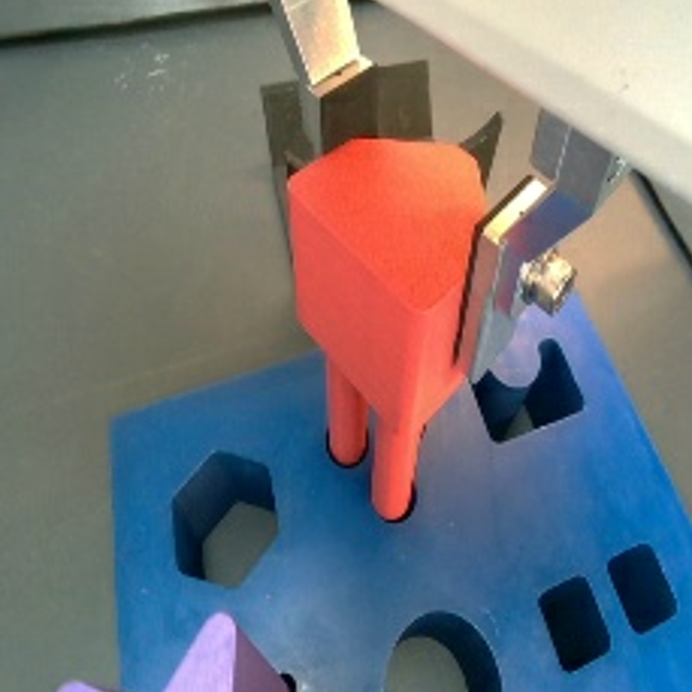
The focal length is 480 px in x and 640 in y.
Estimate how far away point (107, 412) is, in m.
0.25
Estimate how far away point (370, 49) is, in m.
0.40
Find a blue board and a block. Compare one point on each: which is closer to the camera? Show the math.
Blue board: pixel (560, 563), depth ≈ 19.1 cm
Block: pixel (379, 231), depth ≈ 12.5 cm
Compare the depths: 12.5 < 19.1
Closer: block
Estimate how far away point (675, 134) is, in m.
0.06
